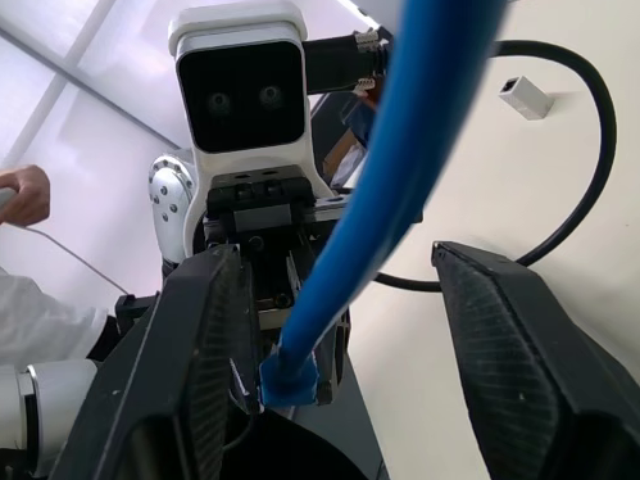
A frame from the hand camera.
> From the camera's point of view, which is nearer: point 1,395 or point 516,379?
point 516,379
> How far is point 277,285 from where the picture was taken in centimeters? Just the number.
18.6
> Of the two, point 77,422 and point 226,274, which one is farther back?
point 226,274
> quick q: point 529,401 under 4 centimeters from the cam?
no
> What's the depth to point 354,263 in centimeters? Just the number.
6.8
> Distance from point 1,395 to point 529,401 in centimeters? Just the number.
33.3
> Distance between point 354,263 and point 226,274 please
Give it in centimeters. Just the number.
2.4
